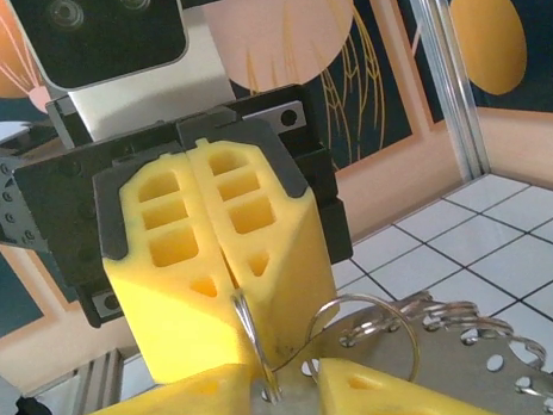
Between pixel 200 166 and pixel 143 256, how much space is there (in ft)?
0.10

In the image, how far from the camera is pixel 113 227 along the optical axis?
111 millimetres

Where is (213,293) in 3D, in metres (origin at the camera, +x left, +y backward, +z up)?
(0.013, -0.098, -0.018)

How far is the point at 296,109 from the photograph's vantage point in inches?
6.61

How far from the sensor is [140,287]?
9.7cm

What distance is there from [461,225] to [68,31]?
68.2 cm

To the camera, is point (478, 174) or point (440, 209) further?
point (478, 174)

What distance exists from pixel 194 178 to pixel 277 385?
0.06m

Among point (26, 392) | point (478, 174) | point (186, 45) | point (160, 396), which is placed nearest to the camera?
point (160, 396)

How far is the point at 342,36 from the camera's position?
773 millimetres

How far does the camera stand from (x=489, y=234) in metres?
0.67

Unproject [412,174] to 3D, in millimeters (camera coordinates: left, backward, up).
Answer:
(-250, -863, 60)

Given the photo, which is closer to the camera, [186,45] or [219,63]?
[186,45]

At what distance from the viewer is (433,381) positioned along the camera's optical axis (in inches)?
4.39

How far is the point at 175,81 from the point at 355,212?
28.38 inches

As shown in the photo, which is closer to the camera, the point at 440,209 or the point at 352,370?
the point at 352,370

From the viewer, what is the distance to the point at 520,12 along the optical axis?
2.087 feet

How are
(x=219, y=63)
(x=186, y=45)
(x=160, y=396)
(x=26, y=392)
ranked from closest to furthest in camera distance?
(x=160, y=396) < (x=186, y=45) < (x=219, y=63) < (x=26, y=392)

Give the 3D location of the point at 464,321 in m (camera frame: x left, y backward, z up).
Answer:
(-0.045, -0.112, -0.027)

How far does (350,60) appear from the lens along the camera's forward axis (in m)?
0.79

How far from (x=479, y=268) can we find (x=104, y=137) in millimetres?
556

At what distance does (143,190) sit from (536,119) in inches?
28.58

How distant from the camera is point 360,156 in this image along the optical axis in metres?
0.83
